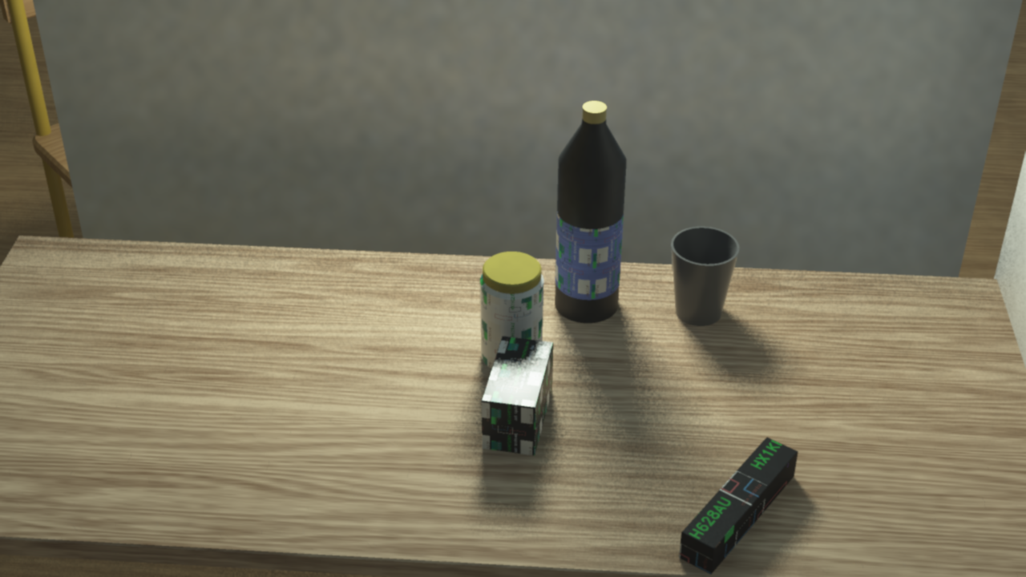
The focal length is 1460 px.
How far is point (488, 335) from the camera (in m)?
1.869
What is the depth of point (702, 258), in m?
1.995
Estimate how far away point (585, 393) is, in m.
1.869
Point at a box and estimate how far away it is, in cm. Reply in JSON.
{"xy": [517, 396], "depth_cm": 174.4}
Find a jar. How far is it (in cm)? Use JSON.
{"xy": [510, 300], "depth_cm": 182.0}
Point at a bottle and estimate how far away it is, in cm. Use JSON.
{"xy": [590, 220], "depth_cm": 188.4}
